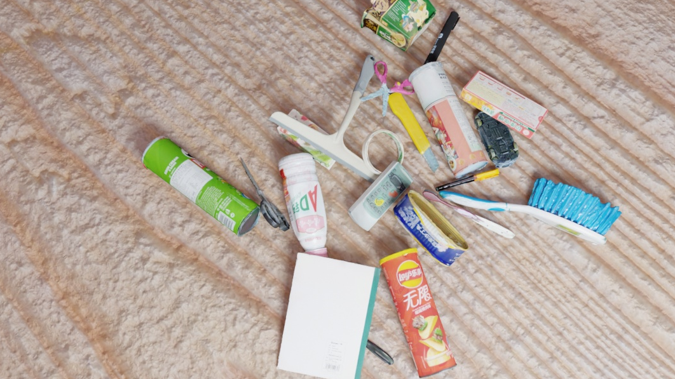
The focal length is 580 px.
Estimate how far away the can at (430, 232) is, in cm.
104.0
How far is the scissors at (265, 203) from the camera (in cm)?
107.3
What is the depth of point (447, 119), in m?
1.058
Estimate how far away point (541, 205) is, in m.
1.036
